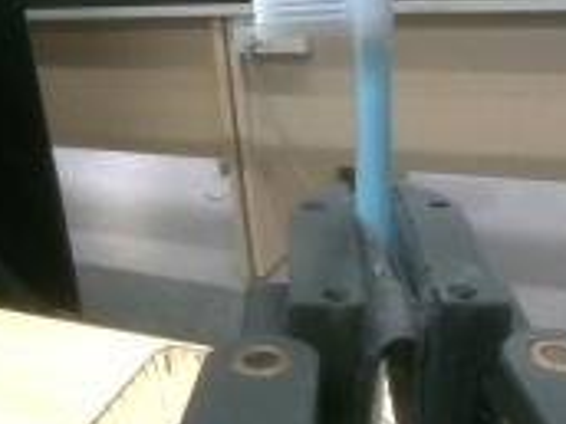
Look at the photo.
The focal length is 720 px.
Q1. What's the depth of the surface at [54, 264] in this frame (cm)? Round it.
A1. 145

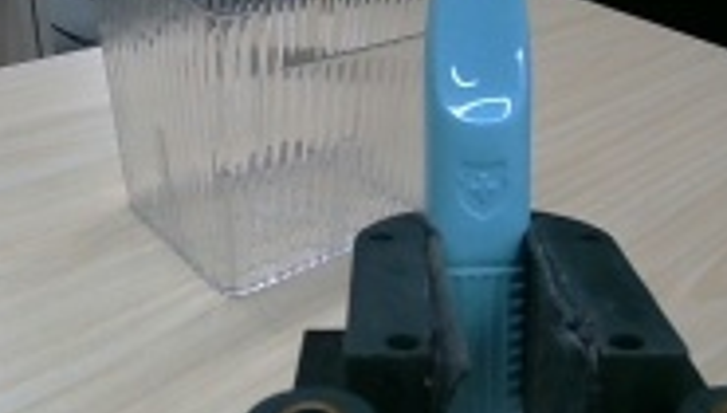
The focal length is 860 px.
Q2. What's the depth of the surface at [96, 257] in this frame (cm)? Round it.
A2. 32

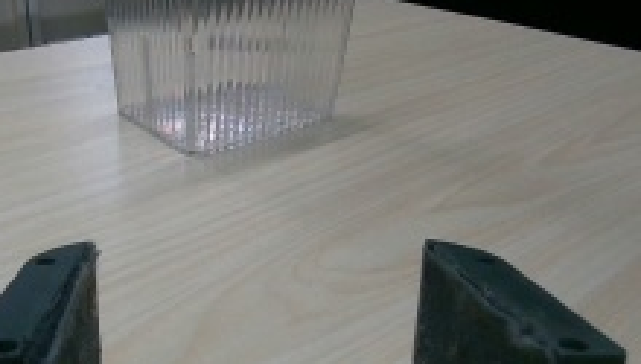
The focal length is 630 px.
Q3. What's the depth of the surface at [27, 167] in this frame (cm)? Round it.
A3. 28

